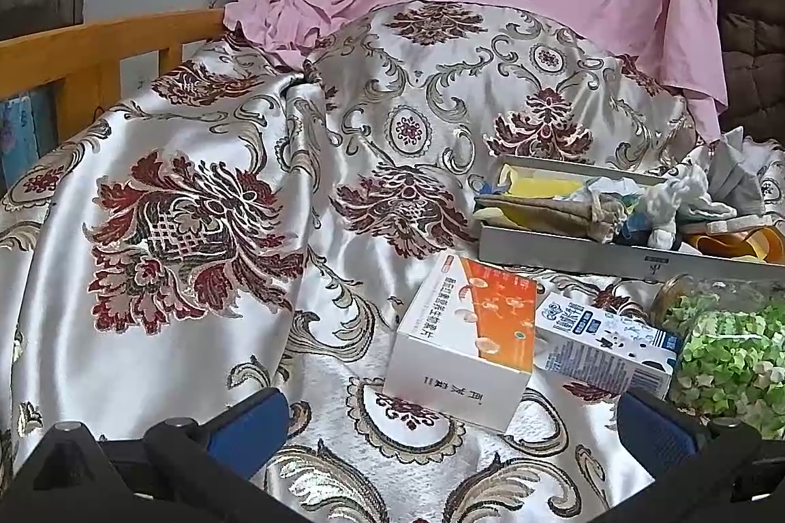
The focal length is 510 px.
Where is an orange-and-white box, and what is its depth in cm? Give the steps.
Pixel: (464, 346)
Edges: (403, 317), (533, 362)
Span in pixels = √((533 - 403)² + (362 - 317)²) = 138 px
Physical span ≈ 7.8 cm
Depth = focal length × physical span / span in pixels = 510 × 7.8 / 138 = 28.8 cm
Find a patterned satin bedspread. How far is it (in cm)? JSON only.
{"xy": [244, 229], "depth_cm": 32.5}
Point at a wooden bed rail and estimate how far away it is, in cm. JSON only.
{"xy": [89, 62], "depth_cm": 45.5}
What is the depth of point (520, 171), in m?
0.69
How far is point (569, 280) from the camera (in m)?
0.46
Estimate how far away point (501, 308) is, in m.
0.33
